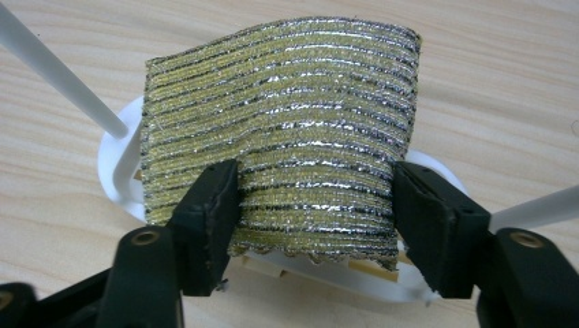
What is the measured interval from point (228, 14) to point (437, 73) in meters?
0.145

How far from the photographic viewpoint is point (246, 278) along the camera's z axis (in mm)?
140

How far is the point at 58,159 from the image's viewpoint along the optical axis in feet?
0.528

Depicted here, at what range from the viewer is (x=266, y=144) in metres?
0.085

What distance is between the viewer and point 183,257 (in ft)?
0.214

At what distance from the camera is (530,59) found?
0.196 meters

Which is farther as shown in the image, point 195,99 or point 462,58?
point 462,58

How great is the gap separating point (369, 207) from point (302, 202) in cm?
1.8

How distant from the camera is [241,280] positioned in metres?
0.139

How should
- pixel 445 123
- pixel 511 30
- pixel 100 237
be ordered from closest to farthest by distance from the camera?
pixel 100 237 → pixel 445 123 → pixel 511 30

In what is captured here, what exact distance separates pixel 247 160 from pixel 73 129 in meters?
0.139

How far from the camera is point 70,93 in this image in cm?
10.3

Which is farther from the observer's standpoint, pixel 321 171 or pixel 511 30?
pixel 511 30

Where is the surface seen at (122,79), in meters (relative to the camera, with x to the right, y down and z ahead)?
(-0.103, -0.052, 0.182)

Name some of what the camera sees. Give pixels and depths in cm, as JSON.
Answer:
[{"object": "white rack", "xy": [116, 164], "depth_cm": 13.1}, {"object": "glittery gold-and-silver cloth", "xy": [279, 130], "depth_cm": 8.4}]

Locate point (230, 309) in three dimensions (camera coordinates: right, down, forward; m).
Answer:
(-0.027, 0.066, 0.135)

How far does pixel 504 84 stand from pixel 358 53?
6.16 inches

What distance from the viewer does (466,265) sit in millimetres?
64
